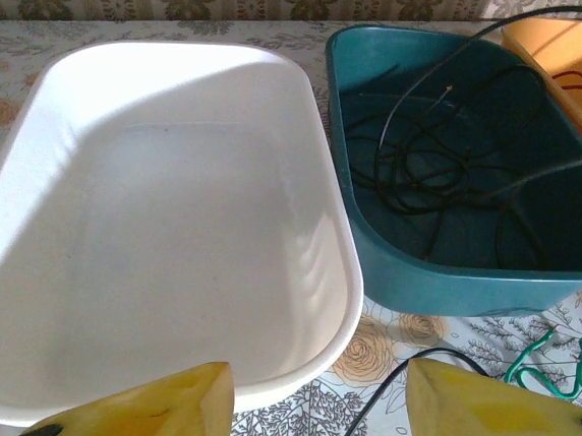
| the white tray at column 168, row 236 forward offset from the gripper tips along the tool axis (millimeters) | 154 |
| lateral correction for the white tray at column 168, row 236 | left |
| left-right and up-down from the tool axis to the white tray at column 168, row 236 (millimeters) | 93 left, then 37 down |
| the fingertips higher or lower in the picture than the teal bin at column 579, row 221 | lower |
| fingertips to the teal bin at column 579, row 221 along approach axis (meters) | 0.155 |
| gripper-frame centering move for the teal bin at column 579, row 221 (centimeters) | 16.4 right, then 2.6 down |
